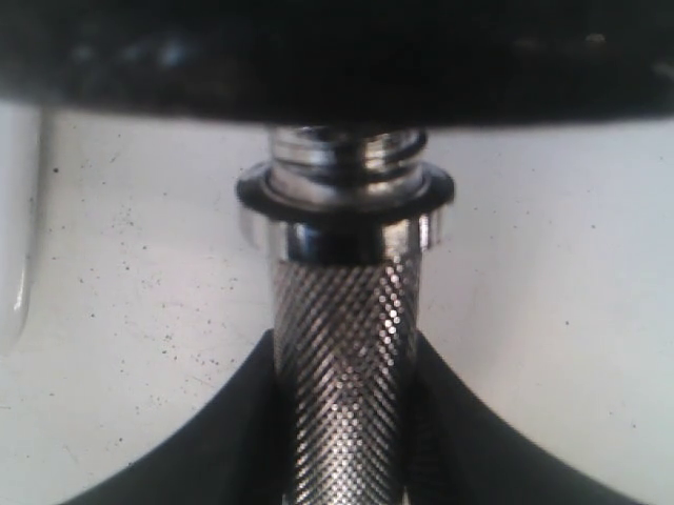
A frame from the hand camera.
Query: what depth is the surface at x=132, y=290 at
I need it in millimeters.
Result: 159 mm.
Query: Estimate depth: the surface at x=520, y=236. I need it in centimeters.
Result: The camera is 16.5 cm from the surface at x=520, y=236.
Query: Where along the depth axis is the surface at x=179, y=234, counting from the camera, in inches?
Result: It's about 6.1 in away.
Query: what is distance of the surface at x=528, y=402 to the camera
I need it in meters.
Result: Depth: 0.178 m.
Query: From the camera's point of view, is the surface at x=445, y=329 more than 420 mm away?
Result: No.
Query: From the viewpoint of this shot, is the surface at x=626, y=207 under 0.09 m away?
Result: No.
